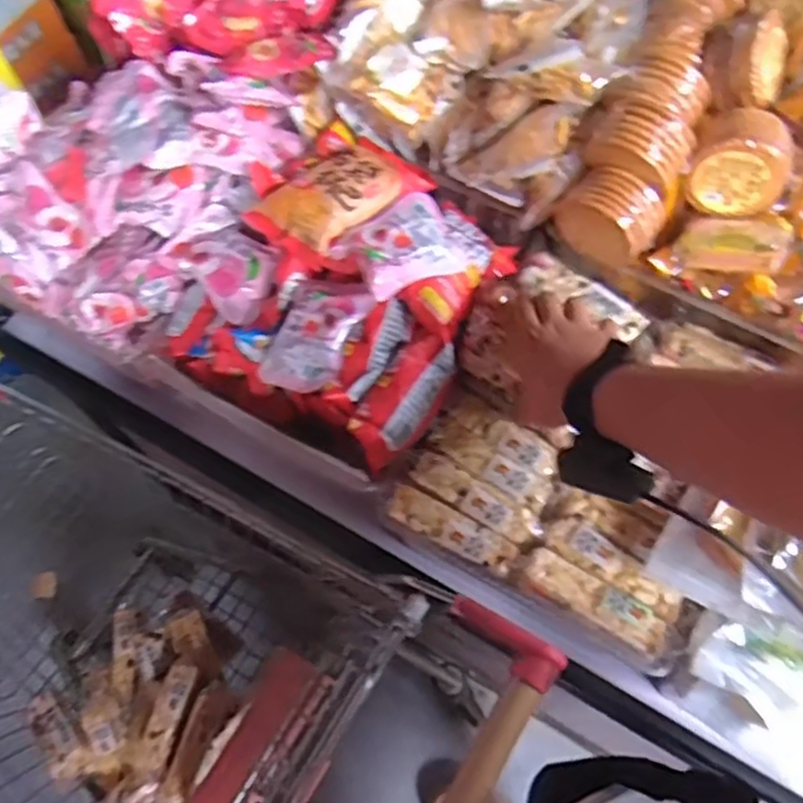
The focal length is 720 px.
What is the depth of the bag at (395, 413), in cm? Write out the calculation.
Edges: (452, 342), (363, 456)
Real size ~ 13.3 cm
Size in pixels = sqrt((452 - 363)**2 + (456 - 342)**2) = 145 px
Distance from the camera = focal length * real size / size in pixels = 720 * 13.3 / 145 = 66.0 cm
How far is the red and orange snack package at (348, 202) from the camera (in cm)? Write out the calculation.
Edges: (270, 244), (389, 152)
Real size ~ 14.4 cm
Size in pixels = sqrt((389 - 270)**2 + (244 - 152)**2) = 150 px
Distance from the camera = focal length * real size / size in pixels = 720 * 14.4 / 150 = 69.1 cm
